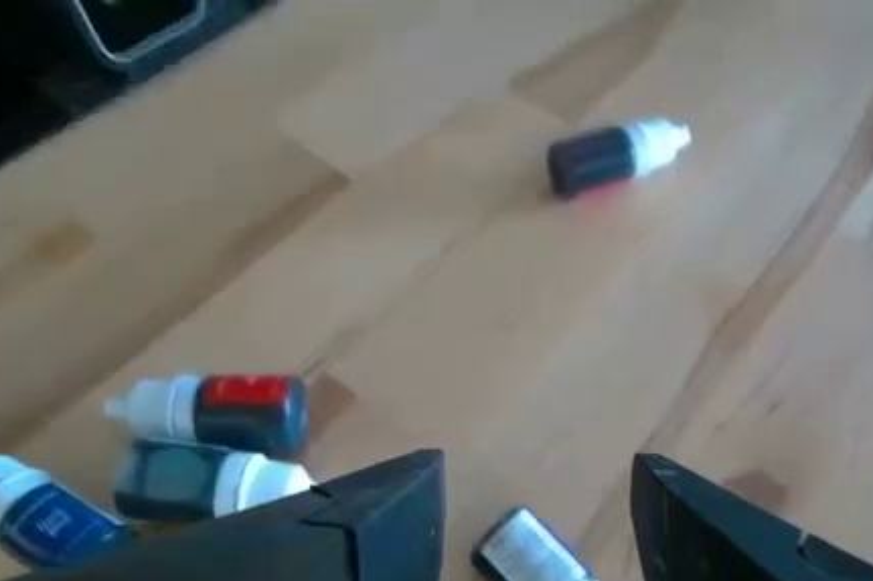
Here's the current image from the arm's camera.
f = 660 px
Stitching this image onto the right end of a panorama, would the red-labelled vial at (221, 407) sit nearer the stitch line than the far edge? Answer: yes
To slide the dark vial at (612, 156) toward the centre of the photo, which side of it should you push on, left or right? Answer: right
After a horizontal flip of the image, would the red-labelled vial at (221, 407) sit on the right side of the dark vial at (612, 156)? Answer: yes
